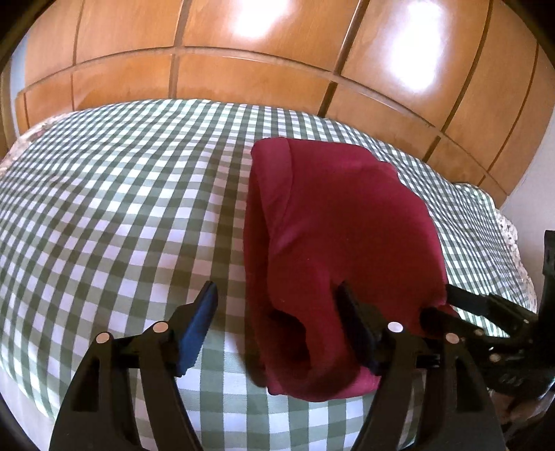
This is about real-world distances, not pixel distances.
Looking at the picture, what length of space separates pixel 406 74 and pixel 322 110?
0.904 feet

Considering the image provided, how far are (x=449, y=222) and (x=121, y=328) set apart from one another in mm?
561

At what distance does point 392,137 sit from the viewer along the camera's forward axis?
536 mm

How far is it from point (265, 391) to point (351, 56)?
62.4 cm

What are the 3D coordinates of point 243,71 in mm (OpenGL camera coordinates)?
(-83, 387, -410)

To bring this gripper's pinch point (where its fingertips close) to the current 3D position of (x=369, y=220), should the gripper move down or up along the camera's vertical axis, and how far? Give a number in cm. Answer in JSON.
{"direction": "up", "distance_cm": 4.3}

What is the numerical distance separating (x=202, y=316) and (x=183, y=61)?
57.4 centimetres

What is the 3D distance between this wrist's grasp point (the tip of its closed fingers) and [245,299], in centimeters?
4.1

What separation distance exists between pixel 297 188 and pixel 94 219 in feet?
0.687

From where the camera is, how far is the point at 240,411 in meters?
0.099

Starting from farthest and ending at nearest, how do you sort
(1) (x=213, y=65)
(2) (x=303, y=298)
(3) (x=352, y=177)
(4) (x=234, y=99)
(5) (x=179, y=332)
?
1. (4) (x=234, y=99)
2. (1) (x=213, y=65)
3. (3) (x=352, y=177)
4. (2) (x=303, y=298)
5. (5) (x=179, y=332)

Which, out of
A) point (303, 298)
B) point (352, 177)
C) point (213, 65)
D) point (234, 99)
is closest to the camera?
point (303, 298)

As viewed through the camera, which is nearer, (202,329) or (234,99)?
(202,329)

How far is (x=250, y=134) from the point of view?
0.355 m

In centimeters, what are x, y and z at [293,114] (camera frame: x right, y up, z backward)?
(3.8, 27.7, -45.3)

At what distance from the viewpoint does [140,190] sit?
20.8cm

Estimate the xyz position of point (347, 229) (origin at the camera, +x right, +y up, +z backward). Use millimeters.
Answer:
(51, 1, -150)

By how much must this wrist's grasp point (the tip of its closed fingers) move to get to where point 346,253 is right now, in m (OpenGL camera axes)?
(0.046, 0.020, -0.006)

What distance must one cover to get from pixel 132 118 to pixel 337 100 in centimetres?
49.1

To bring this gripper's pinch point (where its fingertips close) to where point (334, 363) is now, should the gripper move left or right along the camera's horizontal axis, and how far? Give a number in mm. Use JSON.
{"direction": "right", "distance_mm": 25}

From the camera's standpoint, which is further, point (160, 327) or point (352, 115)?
point (352, 115)

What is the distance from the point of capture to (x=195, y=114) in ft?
1.204

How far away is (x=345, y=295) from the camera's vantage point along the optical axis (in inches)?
3.84

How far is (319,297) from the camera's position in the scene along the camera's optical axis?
0.102 metres

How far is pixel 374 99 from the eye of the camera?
0.454m

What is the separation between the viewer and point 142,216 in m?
0.186

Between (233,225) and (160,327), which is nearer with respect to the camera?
(160,327)
